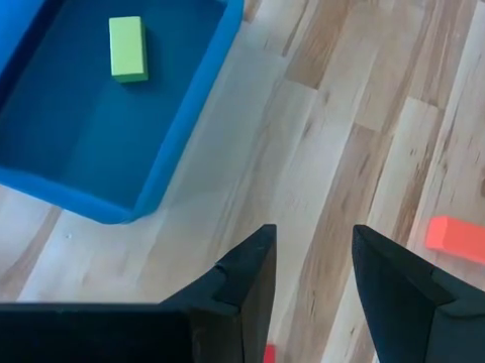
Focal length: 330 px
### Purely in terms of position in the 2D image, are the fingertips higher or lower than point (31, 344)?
In the 2D image, the fingertips appear higher than point (31, 344).

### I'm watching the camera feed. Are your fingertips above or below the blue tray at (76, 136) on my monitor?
In the picture, the fingertips are below the blue tray at (76, 136).

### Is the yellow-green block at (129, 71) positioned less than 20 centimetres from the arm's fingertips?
no

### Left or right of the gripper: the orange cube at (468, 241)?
Right, judging by the image.

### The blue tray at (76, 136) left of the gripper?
yes

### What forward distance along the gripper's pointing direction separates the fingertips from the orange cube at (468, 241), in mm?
The orange cube at (468, 241) is 160 millimetres ahead.

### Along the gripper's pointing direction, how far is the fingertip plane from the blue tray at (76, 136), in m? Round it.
Around 0.21 metres to go.

